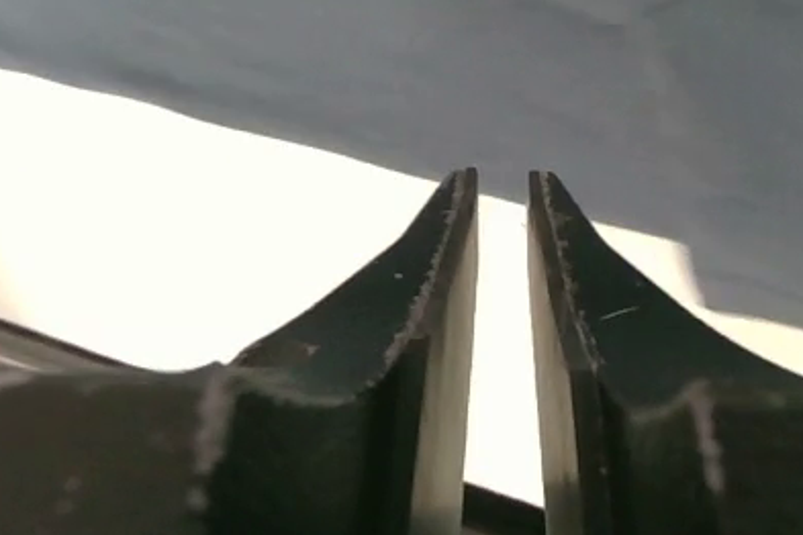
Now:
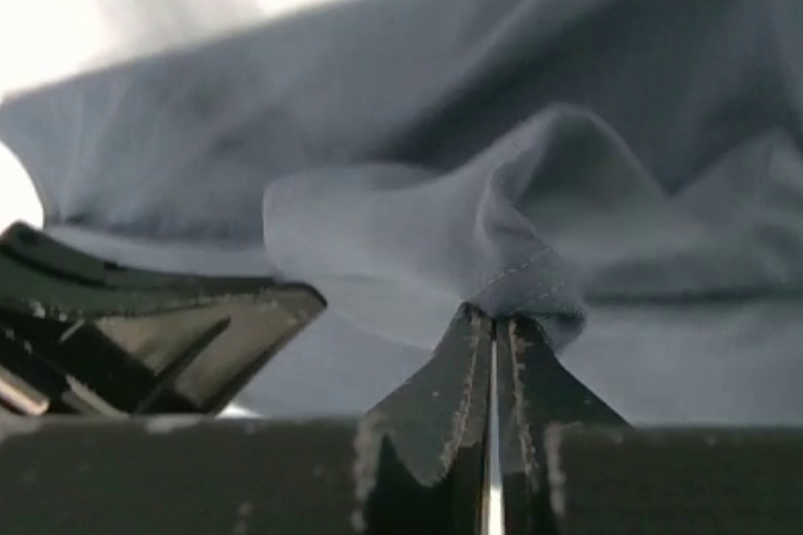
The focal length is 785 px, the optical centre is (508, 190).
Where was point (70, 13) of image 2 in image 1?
out of view
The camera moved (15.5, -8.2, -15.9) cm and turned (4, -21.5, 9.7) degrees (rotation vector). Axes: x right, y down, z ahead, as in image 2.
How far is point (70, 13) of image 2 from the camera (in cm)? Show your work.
Match in image 1: out of view, so can't triangulate
Depth ≈ 48.6 cm
